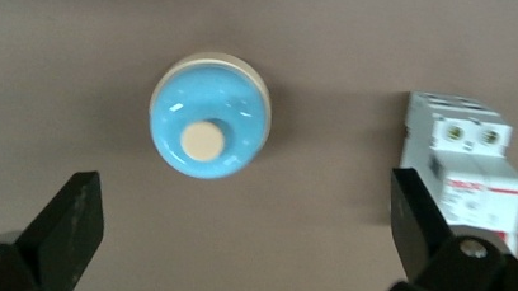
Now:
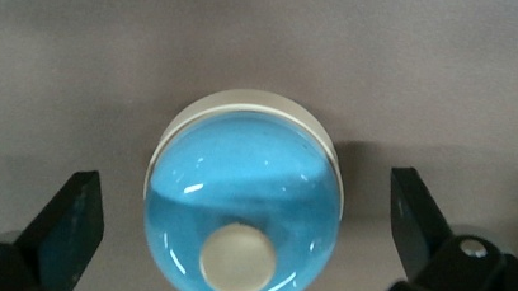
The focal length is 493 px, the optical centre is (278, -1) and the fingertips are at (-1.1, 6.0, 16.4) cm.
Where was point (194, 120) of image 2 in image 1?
[178, 70]
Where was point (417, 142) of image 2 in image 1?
[317, 82]
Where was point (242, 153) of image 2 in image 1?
[206, 86]
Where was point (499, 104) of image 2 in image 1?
[366, 55]
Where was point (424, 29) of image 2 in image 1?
[316, 11]
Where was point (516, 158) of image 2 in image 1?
[378, 88]
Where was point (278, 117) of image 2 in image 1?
[228, 66]
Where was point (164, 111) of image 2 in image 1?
[160, 67]
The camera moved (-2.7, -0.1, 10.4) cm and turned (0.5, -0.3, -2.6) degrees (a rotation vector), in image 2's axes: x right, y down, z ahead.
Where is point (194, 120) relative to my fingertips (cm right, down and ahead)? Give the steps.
Same point in image 1: (178, 70)
Lens distortion: small
Corrected for the turn = (178, 70) rotated by (-0.5, 0.3, 2.6) degrees = (177, 70)
Disparity in y = 70 - 120 = -50 px
Pixels from centre = 70 - (-1) = 71 px
Depth = (focal length * move down - pixels from centre * move ahead) / disparity = (493 * (-0.1) - 71 * 10.4) / (-50) = (-49.3 - 738.4) / (-50) = -787.7 / (-50) = 15.8 cm
Right of the camera = (x - centre x) * depth / focal length = (194 - 278) * 15.8 / 493 = -2.7 cm
Down from the camera = (y - centre y) * depth / focal length = (120 - (-1)) * 15.8 / 493 = 3.9 cm
Offset = (right, down, depth) - fingertips = (-2.7, 3.9, 15.8) - (-1.1, 6.0, 16.4) = (-1.6, -2.1, -0.6) cm
Between the fingers? no
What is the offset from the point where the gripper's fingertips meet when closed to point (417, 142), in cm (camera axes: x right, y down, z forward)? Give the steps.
Same point in image 1: (317, 82)
Lens distortion: small
Corrected for the turn = (317, 82) rotated by (-0.5, 0.3, 2.6) degrees = (316, 88)
Disparity in x = 316 - 417 = -101 px
Pixels from centre = 316 - 278 = 38 px
Depth = (focal length * move right - pixels from centre * move ahead) / disparity = (493 * (-2.7) - 38 * 10.4) / (-101) = (-1331.1 - 395.2) / (-101) = -1726.3 / (-101) = 17.1 cm
Right of the camera = (x - centre x) * depth / focal length = (417 - 278) * 17.1 / 493 = 4.8 cm
Down from the camera = (y - centre y) * depth / focal length = (142 - (-1)) * 17.1 / 493 = 5.0 cm
Offset = (right, down, depth) - fingertips = (4.8, 5.0, 17.1) - (-1.1, 6.0, 16.4) = (5.9, -1.0, 0.7) cm
Between the fingers? no
